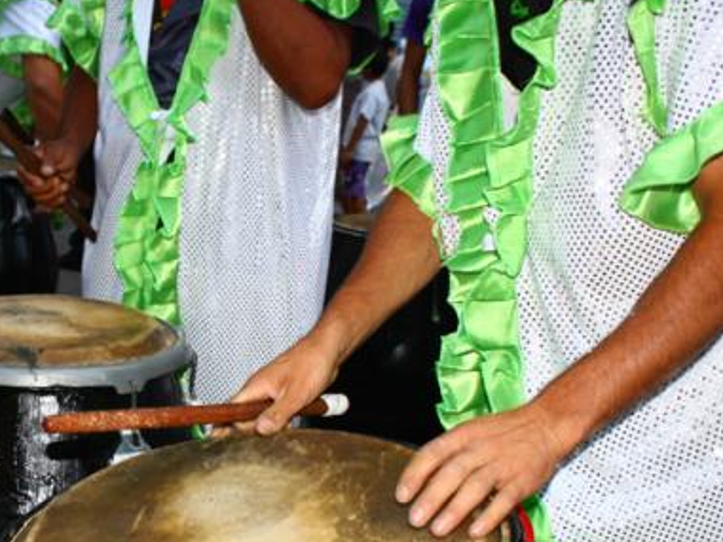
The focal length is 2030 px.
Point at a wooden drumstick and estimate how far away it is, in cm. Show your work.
Location: (181, 417)
Edge pixels: (44, 425), (348, 402)
Span in the image = sqrt((348 - 44)**2 + (425 - 402)**2) = 305 px
Physical span ~ 28.7 cm
Depth = focal length * physical span / span in the image = 2030 * 28.7 / 305 = 191.0 cm
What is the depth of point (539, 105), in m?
2.020
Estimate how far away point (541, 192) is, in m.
2.029
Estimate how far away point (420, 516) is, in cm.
179.3
